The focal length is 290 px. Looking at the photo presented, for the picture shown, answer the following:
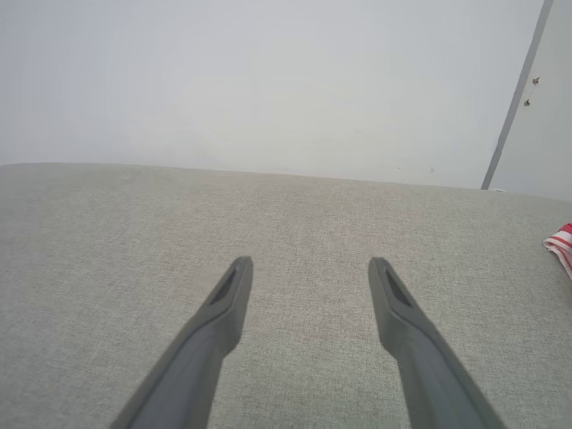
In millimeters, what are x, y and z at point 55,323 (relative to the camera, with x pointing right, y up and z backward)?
(-175, -83, -230)

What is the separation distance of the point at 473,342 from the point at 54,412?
271 mm

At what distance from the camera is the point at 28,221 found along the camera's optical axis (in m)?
0.364

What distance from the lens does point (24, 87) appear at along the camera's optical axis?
692 millimetres

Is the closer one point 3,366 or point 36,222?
point 3,366

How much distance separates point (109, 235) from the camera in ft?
1.036

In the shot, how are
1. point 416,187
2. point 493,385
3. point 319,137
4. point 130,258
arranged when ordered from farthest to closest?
1. point 319,137
2. point 416,187
3. point 130,258
4. point 493,385

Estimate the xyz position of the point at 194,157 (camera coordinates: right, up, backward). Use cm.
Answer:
(-20.5, 12.8, -67.9)

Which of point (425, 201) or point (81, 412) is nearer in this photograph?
point (81, 412)

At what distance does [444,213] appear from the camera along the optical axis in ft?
1.064

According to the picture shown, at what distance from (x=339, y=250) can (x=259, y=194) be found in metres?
0.146

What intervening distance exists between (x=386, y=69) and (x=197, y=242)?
42.9 centimetres

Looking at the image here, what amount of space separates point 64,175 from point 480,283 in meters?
0.607

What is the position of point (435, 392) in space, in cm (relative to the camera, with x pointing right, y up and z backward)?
(3.2, -3.8, -6.0)

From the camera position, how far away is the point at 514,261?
254 mm

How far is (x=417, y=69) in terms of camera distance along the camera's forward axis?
480mm

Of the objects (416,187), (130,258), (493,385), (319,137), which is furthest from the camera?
(319,137)

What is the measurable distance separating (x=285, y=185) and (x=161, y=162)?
1.404 ft

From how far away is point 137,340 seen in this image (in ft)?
0.698

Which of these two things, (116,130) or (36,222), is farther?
(116,130)

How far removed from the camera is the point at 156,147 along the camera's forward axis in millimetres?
691

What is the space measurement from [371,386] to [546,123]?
2.192ft

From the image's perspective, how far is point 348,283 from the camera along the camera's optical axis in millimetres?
239
